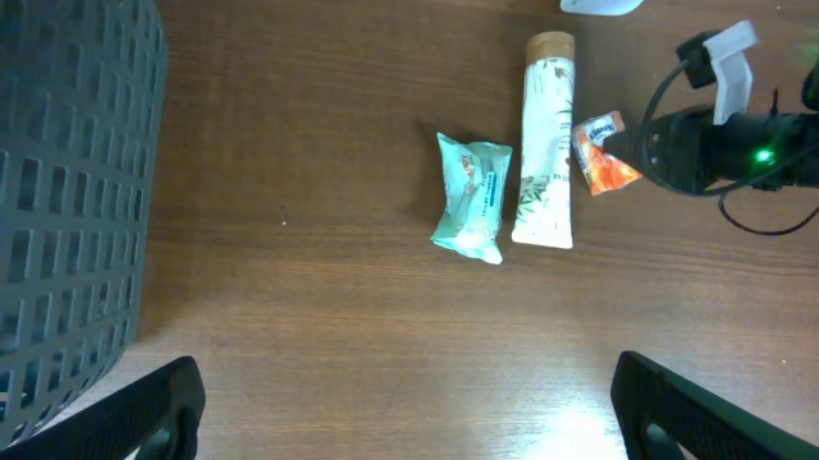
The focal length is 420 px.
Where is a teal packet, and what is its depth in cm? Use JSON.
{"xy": [476, 161], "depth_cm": 40.0}
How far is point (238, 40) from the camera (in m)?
0.416
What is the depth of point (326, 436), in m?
0.412
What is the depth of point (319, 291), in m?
0.416
